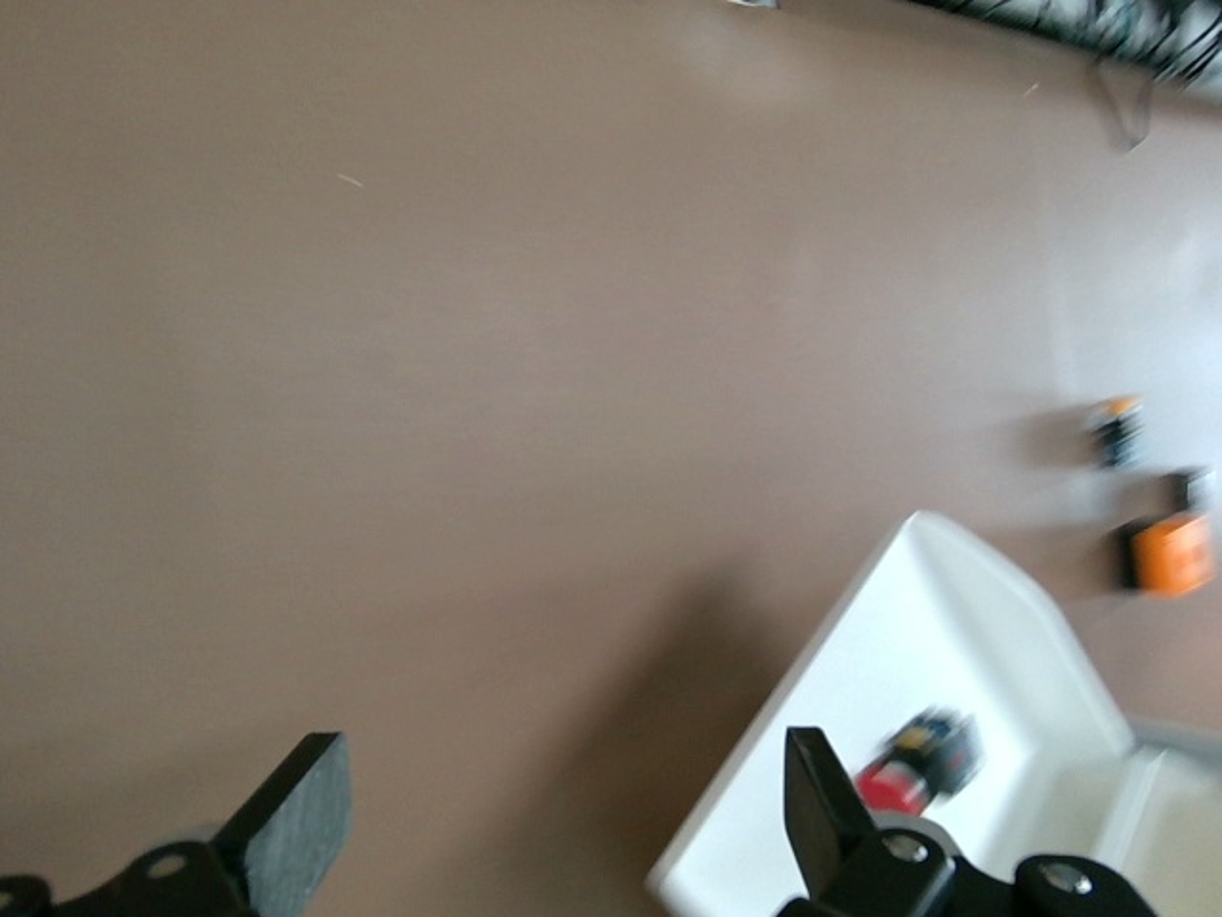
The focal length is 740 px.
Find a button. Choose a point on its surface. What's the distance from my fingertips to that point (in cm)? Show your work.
Where the fingertips would meet: at (570, 746), depth ≈ 16.4 cm
Button: at (913, 761), depth ≈ 41.2 cm
Ahead = object depth - fingertip depth = 41.2 - 16.4 = 24.8 cm
Right of the fingertips ≈ 17.7 cm
Down from the fingertips ≈ 10.3 cm
Distance = sqrt(ahead^2 + right^2 + down^2) = sqrt(24.8^2 + 17.7^2 + 10.3^2) = 32.2 cm
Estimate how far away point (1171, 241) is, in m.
0.974
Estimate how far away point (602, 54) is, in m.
0.499
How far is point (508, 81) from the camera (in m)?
0.461
